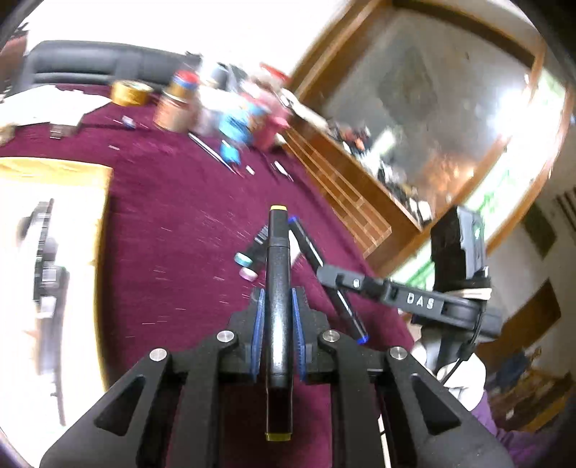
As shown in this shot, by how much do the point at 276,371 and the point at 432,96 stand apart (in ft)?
4.445

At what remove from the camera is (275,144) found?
0.594 meters

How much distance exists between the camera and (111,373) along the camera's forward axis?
0.350ft

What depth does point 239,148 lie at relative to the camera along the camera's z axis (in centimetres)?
47.7

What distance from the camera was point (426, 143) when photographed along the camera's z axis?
859 millimetres

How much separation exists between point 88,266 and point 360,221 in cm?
104.2

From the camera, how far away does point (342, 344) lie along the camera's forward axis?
2.80 inches

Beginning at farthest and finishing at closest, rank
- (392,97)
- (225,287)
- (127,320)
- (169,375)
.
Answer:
(392,97)
(225,287)
(127,320)
(169,375)

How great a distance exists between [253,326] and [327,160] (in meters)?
1.154

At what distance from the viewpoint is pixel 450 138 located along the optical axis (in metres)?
0.753

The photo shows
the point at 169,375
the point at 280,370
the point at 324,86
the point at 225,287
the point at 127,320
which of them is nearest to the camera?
the point at 169,375

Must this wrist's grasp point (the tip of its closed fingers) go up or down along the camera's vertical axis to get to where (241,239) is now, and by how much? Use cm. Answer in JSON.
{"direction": "up", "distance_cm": 3.2}

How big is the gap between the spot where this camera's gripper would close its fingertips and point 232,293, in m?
0.108

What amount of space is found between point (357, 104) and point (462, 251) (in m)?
1.383

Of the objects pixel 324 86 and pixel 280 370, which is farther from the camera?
pixel 324 86

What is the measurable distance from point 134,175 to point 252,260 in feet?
0.669

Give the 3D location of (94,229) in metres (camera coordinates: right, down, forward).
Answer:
(-0.187, -0.009, 0.171)

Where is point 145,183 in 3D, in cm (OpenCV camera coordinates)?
(-17.8, -7.4, 25.9)

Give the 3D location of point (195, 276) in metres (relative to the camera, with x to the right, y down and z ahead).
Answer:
(-0.083, 0.040, 0.214)

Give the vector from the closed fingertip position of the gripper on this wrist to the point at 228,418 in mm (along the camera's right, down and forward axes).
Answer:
(-39, 111, 1)

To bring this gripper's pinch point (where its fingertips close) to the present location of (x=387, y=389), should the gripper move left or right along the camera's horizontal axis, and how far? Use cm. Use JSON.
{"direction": "right", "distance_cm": 3.6}

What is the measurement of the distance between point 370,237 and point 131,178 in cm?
98.3

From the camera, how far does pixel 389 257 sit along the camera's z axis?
950 mm

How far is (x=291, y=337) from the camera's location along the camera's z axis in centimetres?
10.2

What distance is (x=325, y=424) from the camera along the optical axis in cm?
16.0

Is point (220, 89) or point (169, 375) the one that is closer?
point (169, 375)

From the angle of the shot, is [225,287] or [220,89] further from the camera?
[220,89]
